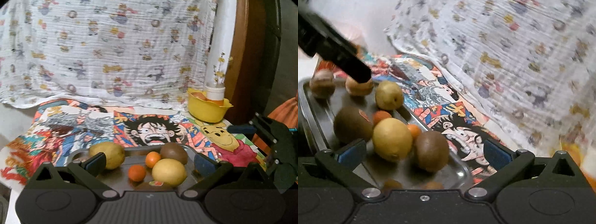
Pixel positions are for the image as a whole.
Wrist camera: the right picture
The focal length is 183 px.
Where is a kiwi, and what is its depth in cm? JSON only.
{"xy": [431, 151], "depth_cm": 24.3}
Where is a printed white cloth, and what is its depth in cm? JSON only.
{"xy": [520, 25], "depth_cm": 45.1}
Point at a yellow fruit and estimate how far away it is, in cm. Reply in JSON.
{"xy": [393, 139], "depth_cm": 22.3}
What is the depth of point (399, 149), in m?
0.221
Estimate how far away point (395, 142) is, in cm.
22.1
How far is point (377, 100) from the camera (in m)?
0.335
